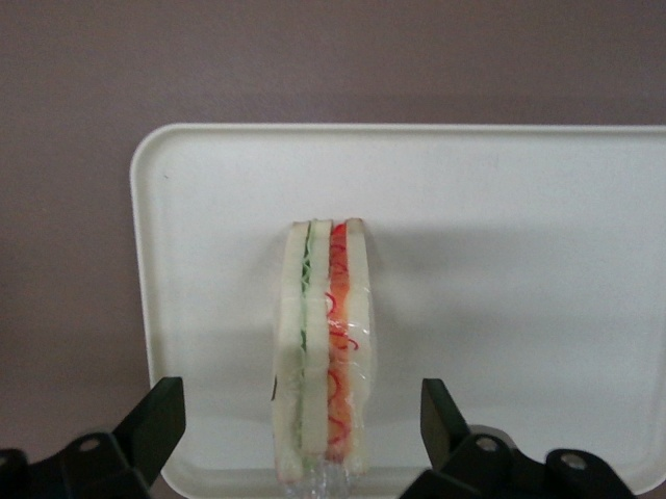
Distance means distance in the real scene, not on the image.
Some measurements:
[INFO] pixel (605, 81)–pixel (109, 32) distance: 30.4 cm
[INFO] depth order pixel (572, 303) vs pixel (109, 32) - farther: pixel (572, 303)
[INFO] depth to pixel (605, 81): 24.9 cm
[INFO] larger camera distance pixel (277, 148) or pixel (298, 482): pixel (277, 148)
